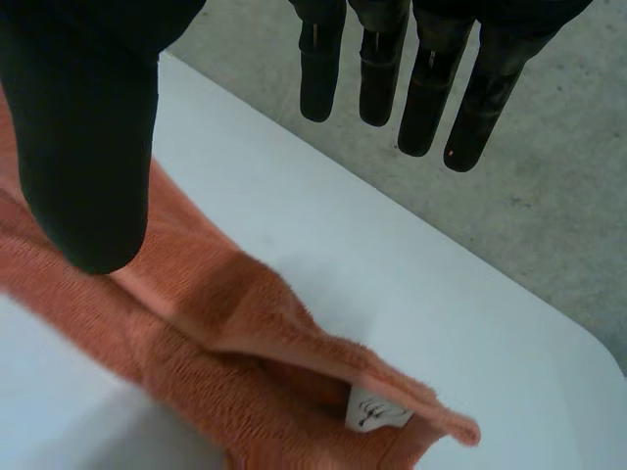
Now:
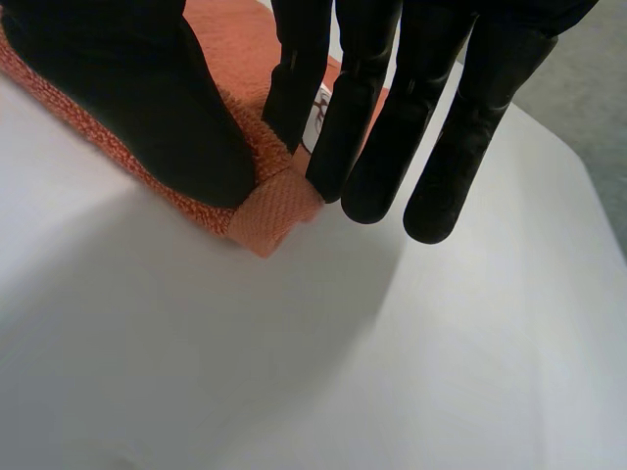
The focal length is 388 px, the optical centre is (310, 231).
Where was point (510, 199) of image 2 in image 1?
[568, 457]
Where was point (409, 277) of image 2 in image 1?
out of view
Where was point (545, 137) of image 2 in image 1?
[572, 335]
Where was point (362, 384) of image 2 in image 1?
out of view
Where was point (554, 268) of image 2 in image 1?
out of view
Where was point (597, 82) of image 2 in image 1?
[611, 281]
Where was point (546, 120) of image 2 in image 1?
[567, 310]
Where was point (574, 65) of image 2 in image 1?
[587, 265]
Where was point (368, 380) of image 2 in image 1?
out of view
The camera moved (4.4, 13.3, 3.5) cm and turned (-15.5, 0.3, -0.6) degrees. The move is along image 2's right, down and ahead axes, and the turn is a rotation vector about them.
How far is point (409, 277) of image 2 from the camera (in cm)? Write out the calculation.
In image 1: out of view, so can't triangulate
Estimated depth ≈ 22.5 cm
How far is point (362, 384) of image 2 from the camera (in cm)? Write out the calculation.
In image 1: out of view, so can't triangulate
Estimated depth ≈ 17.5 cm
